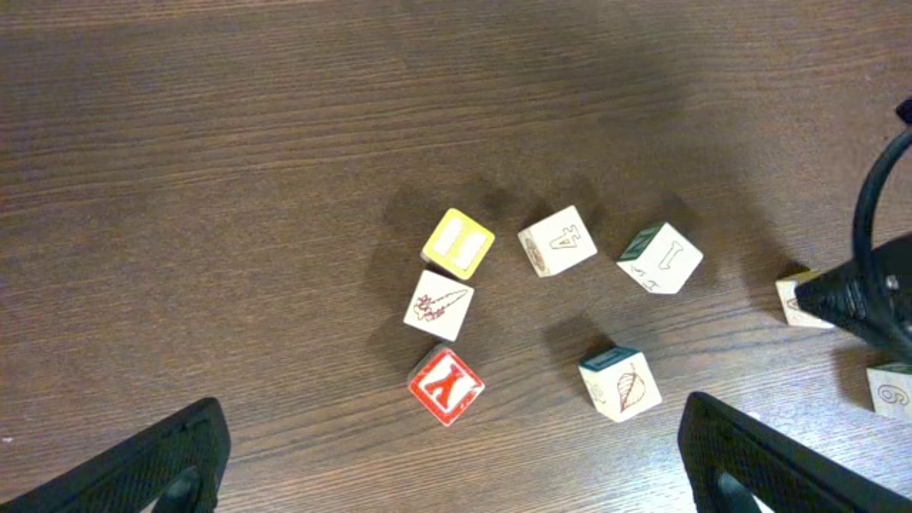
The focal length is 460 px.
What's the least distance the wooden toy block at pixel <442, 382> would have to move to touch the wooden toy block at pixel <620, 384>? 6.0 cm.
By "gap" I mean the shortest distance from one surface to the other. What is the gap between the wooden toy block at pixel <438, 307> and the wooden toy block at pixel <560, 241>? 4.0 cm.
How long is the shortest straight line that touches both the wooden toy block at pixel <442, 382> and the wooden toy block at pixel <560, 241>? 6.6 cm.
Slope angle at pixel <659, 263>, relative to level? 3 degrees.
